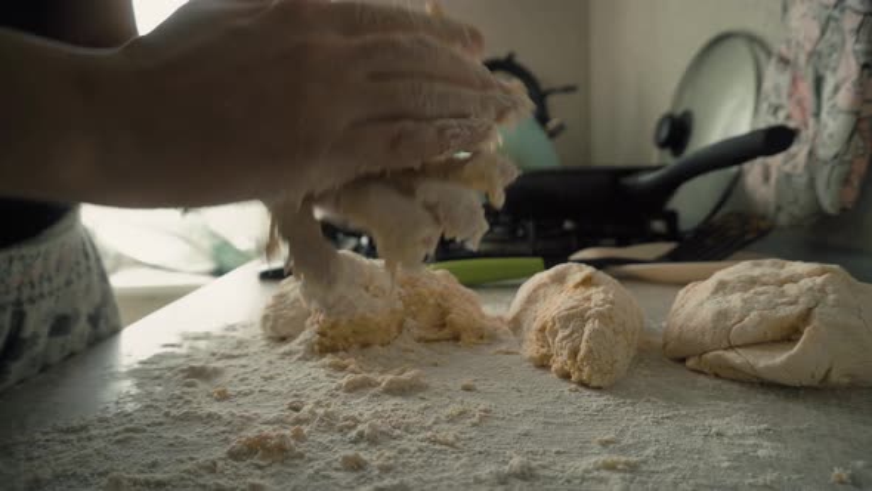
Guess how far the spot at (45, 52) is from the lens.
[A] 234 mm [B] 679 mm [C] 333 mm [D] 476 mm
[D]
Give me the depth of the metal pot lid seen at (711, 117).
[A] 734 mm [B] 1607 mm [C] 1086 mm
[C]
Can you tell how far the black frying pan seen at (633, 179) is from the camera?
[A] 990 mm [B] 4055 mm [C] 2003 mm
[A]
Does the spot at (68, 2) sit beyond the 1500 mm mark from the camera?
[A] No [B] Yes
[A]
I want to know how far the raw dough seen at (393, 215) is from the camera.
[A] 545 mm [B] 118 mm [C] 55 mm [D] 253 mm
[A]
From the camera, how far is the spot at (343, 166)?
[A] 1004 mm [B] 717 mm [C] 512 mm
[C]
